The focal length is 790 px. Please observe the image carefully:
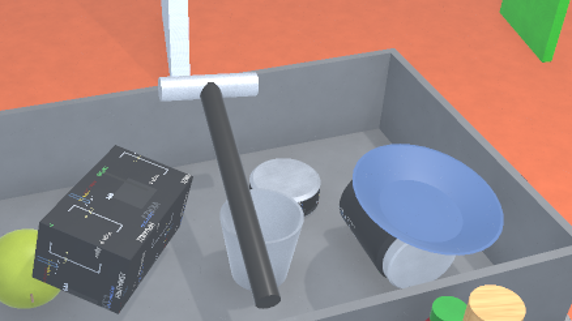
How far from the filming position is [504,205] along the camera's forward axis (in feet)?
2.780

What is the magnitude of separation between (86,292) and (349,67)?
1.515 feet

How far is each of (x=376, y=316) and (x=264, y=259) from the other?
122 mm

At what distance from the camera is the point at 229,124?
33.19 inches

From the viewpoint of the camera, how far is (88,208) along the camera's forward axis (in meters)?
0.734

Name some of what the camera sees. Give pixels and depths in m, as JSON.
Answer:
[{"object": "can", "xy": [289, 182], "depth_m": 0.931}, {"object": "plate", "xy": [427, 200], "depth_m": 0.824}, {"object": "hammer", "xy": [230, 168], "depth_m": 0.801}]

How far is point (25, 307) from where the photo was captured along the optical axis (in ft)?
2.526

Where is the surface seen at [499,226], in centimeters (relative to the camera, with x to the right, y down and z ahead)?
(21.1, 6.6, 78.8)

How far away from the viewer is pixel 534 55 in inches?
104.48

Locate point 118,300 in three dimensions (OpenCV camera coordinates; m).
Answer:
(-0.156, 0.130, 0.719)

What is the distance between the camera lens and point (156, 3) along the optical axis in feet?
9.299

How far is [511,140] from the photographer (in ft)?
7.373

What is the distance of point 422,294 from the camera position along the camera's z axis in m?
0.684
